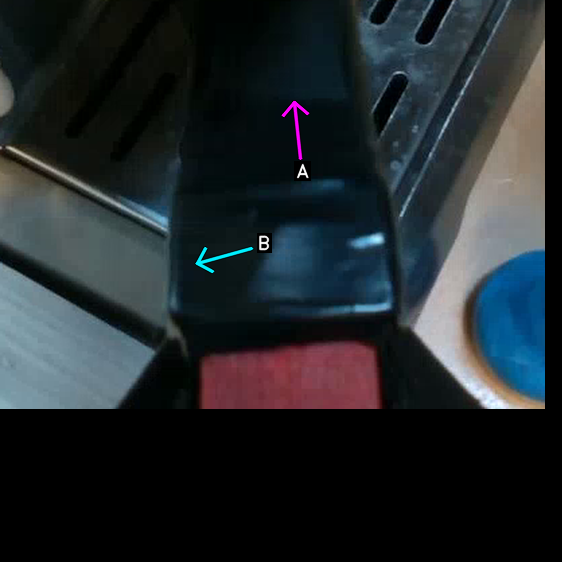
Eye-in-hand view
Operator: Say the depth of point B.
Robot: 85 millimeters
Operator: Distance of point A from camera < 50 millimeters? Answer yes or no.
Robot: No
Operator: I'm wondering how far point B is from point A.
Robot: 22 millimeters
